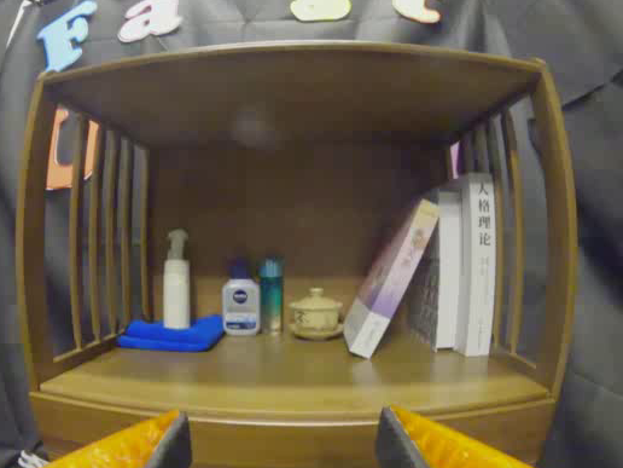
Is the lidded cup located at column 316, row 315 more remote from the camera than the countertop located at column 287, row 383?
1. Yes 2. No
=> 1
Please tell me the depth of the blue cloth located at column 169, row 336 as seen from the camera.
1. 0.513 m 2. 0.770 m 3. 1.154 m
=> 1
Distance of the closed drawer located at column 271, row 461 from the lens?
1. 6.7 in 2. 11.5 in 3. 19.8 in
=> 2
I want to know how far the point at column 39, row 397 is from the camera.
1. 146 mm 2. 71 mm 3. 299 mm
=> 3
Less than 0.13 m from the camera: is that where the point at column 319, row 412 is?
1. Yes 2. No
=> 2
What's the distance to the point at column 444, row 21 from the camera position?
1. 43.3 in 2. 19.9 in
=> 1
